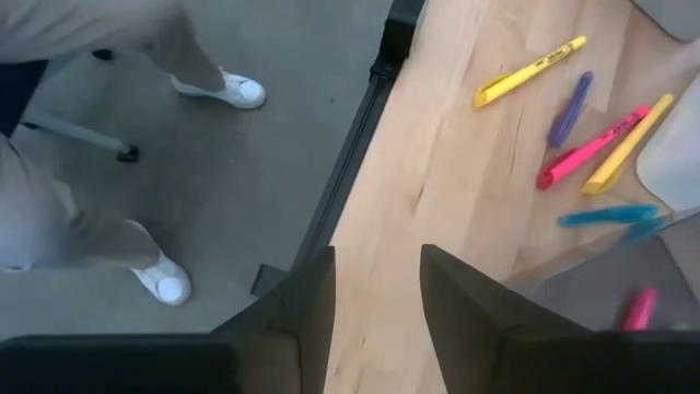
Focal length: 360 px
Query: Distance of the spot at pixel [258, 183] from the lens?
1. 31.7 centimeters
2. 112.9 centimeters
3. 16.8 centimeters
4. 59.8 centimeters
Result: 2.
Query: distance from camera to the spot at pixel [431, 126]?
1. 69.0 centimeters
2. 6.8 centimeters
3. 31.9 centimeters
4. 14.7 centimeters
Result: 3.
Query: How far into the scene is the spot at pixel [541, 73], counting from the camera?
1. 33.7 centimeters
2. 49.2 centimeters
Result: 1.
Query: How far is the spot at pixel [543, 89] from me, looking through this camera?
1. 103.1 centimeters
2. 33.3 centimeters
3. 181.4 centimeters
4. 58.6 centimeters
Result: 2.
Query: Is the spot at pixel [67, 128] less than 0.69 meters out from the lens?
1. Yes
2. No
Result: 2.
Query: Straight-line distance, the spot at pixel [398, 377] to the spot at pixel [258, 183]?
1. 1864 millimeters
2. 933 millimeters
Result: 2.
